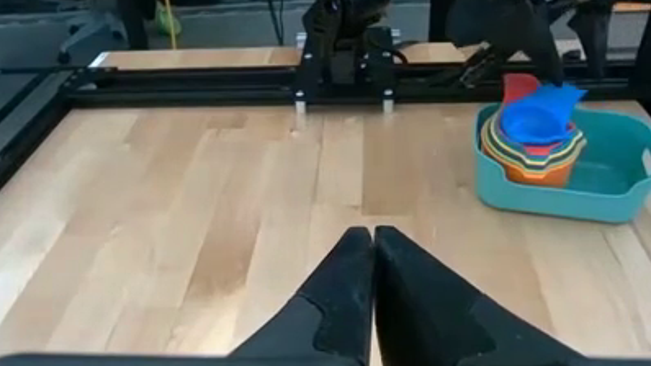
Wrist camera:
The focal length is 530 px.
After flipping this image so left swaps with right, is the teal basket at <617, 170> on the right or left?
left
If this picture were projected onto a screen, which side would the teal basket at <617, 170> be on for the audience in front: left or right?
right
